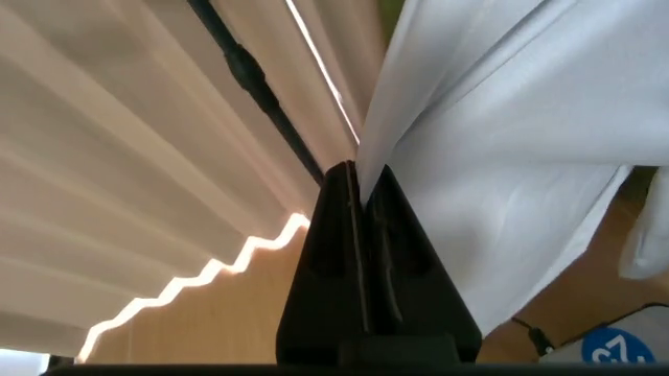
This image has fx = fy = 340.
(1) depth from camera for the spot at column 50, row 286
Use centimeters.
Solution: 99.5 cm
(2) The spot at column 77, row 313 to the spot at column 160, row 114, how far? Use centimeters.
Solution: 93.5 cm
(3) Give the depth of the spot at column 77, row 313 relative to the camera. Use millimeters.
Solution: 1167 mm
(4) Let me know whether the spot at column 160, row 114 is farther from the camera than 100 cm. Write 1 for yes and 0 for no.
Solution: 0
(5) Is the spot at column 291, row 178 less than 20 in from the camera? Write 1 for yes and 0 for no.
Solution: 0
